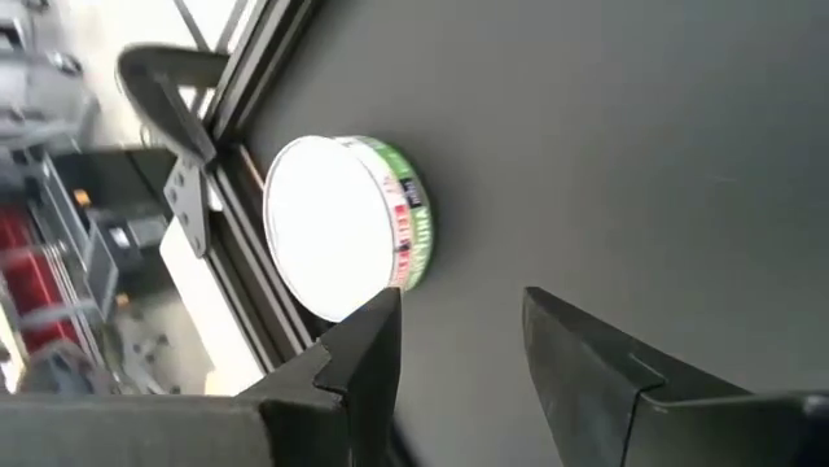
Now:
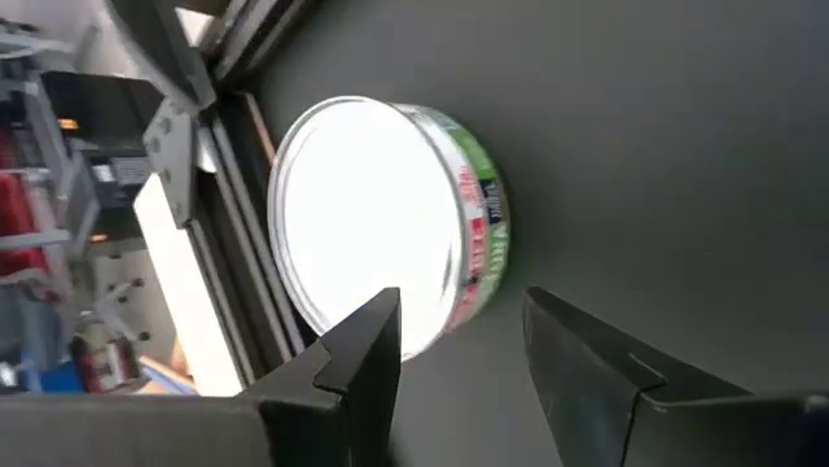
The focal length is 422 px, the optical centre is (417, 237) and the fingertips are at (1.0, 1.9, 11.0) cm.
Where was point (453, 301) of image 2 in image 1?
[390, 263]
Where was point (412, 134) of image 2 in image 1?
[351, 154]
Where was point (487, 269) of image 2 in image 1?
[416, 240]
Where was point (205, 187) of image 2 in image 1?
[216, 225]
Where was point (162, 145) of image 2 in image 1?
[178, 195]
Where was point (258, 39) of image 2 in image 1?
[243, 103]
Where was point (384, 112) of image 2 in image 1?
[329, 145]
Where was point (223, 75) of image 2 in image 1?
[220, 134]
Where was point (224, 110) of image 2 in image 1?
[225, 162]
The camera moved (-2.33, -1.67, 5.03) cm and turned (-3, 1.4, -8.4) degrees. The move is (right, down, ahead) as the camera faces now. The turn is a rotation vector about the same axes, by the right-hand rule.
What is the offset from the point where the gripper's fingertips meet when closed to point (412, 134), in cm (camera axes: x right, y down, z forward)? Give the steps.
In image 1: (351, 154)
Lens distortion: small
With the camera's turn undone = (351, 154) rotated by (3, -1.4, 8.4) degrees = (354, 121)
Disparity in x = 354 − 412 = -58 px
Pixels from centre = 354 − 417 = -63 px
Depth = (focal length × move right − pixels from centre × move ahead) ÷ disparity = (422 × (-2.33) − (-63) × 5.03) ÷ (-58) = (-983.26 − (-316.89)) ÷ (-58) = -666.37 ÷ (-58) = 11.5 cm
Right of the camera = (x − centre x) × depth ÷ focal length = (412 − 417) × 11.5 ÷ 422 = -0.1 cm
Down from the camera = (y − centre y) × depth ÷ focal length = (134 − 237) × 11.5 ÷ 422 = -2.8 cm
From the fingertips = (right, down, depth) − fingertips = (-0.1, -2.8, 11.5) − (1.0, 1.9, 11.0) = (-1.1, -4.7, 0.5) cm
Between the fingers? no
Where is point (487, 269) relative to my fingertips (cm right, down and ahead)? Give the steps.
In image 1: (416, 240)
Lens distortion: small
With the camera's turn undone = (416, 240) rotated by (3, -1.4, 8.4) degrees = (407, 217)
Disparity in x = 407 − 487 = -80 px
Pixels from centre = 407 − 417 = -10 px
Depth = (focal length × move right − pixels from centre × move ahead) ÷ disparity = (422 × (-2.33) − (-10) × 5.03) ÷ (-80) = (-983.26 − (-50.3)) ÷ (-80) = -932.96 ÷ (-80) = 11.7 cm
Right of the camera = (x − centre x) × depth ÷ focal length = (487 − 417) × 11.7 ÷ 422 = 1.9 cm
Down from the camera = (y − centre y) × depth ÷ focal length = (269 − 237) × 11.7 ÷ 422 = 0.9 cm
From the fingertips = (right, down, depth) − fingertips = (1.9, 0.9, 11.7) − (1.0, 1.9, 11.0) = (0.9, -1.0, 0.7) cm
Between the fingers? maybe
